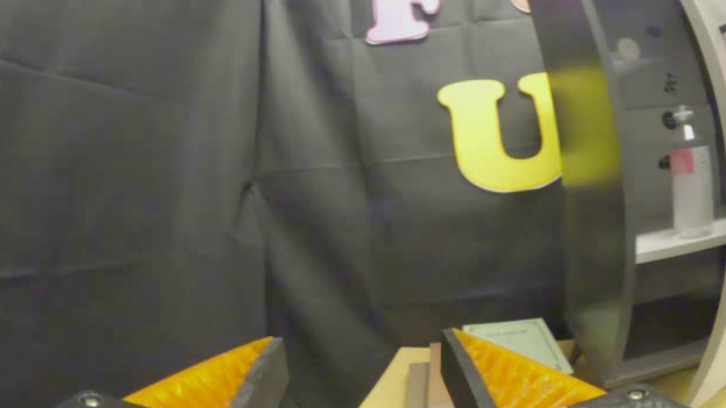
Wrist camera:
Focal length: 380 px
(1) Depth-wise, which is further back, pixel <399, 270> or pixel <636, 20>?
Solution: pixel <399, 270>
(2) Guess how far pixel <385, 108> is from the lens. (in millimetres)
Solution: 965 mm
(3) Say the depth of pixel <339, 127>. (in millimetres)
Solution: 992 mm
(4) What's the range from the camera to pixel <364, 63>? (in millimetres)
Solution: 979 mm
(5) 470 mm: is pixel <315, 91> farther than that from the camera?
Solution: yes
